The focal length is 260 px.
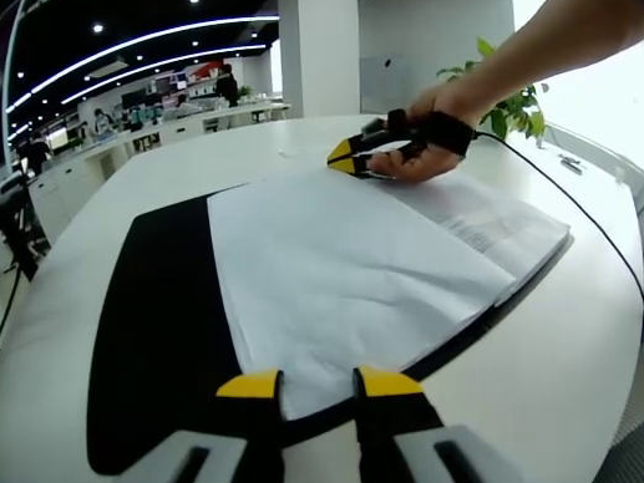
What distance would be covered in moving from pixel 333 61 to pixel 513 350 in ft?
10.144

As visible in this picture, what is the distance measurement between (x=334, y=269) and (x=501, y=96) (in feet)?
0.807

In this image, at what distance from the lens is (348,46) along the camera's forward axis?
7.788ft

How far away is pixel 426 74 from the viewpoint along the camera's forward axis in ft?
7.861

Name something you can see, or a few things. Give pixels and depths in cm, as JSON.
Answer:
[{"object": "blank page", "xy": [343, 264], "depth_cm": 18.9}]

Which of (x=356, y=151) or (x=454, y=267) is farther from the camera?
(x=356, y=151)

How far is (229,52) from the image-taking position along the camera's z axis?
17.016ft

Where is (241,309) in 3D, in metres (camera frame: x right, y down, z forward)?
(-0.052, 0.043, 0.158)

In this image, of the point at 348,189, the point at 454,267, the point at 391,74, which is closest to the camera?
the point at 454,267

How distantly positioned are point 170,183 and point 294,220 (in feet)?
0.975

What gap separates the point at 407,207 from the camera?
9.94 inches

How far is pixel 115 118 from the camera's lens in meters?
3.768

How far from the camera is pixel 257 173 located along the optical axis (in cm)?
39.3

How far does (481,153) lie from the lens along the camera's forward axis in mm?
537

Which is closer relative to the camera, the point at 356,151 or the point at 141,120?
the point at 356,151

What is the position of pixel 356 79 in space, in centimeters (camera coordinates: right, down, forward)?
(41.4, -192.7, 265.6)

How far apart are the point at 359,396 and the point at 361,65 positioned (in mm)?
4117

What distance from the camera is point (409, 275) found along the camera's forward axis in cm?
17.2
